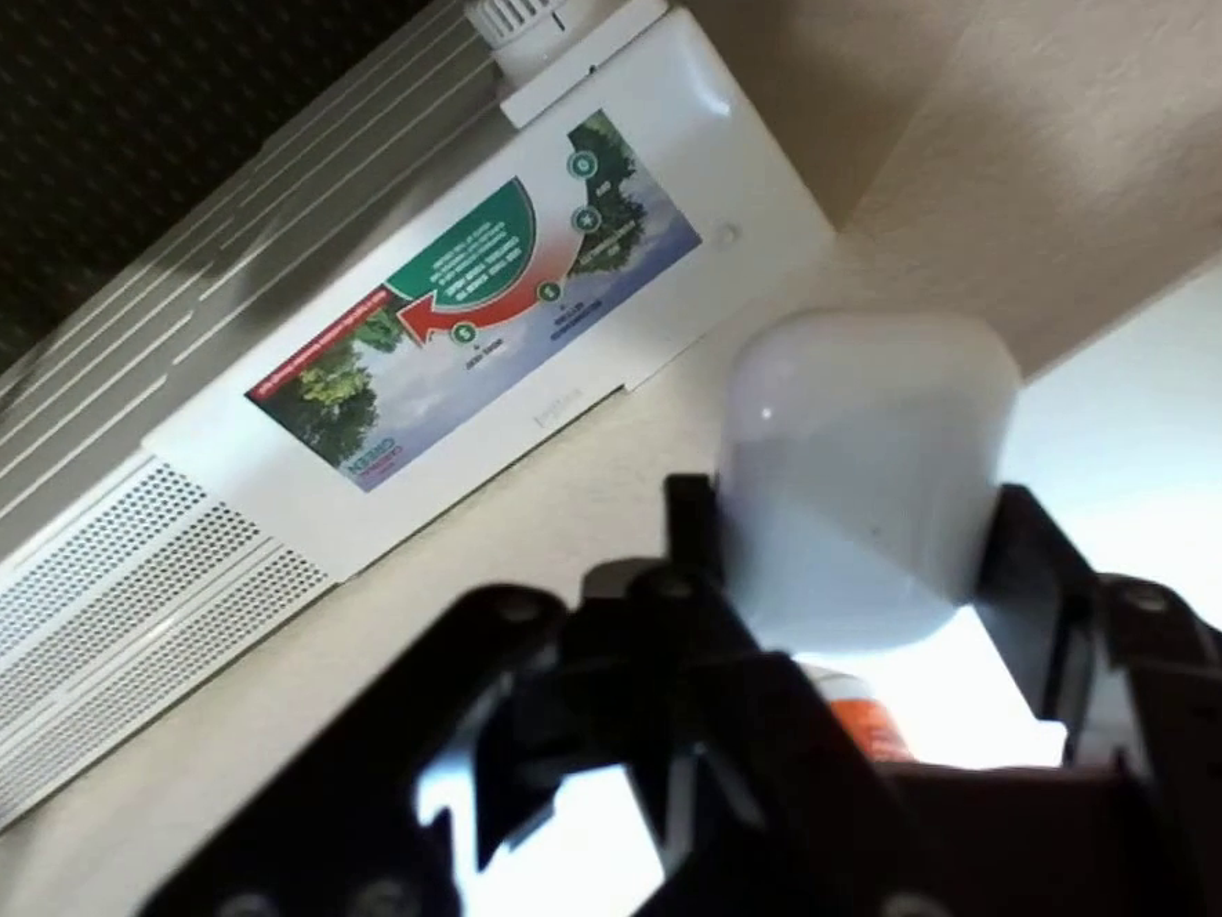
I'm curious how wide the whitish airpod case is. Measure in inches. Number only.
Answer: 1.7
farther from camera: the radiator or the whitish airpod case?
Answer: radiator
